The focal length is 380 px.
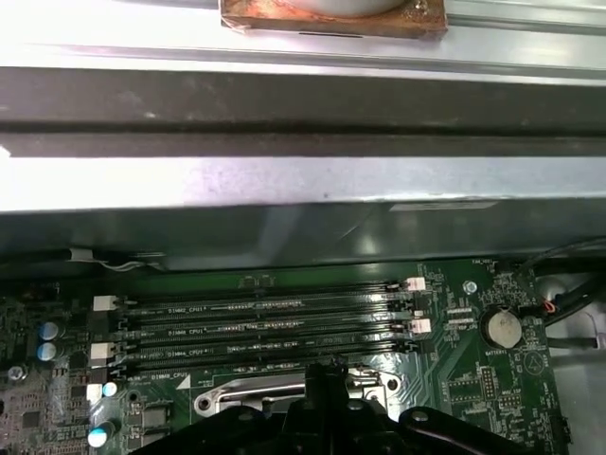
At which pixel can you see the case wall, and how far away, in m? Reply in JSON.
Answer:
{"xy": [303, 181], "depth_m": 0.051}

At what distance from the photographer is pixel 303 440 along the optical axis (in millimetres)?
89

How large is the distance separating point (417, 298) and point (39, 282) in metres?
0.18

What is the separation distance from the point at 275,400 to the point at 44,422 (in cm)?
10.5

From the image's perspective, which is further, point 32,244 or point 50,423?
point 50,423

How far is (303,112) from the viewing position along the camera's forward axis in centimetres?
5.1

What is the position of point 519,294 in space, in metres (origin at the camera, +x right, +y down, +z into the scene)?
(0.128, 0.036, 0.218)

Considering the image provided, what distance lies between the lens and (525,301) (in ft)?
0.71

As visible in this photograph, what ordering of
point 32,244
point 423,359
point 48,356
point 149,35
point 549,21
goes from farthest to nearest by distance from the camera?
1. point 549,21
2. point 149,35
3. point 423,359
4. point 48,356
5. point 32,244

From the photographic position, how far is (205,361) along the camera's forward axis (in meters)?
0.18

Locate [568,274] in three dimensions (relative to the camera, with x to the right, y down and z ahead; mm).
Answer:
(176, 27, 244)

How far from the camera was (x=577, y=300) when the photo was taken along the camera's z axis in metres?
0.23

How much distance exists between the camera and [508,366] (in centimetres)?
20.8

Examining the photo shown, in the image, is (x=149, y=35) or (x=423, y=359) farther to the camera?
(x=149, y=35)

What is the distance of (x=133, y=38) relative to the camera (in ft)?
0.77

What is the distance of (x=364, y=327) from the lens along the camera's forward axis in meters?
0.20

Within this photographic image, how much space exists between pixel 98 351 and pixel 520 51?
13.22 inches
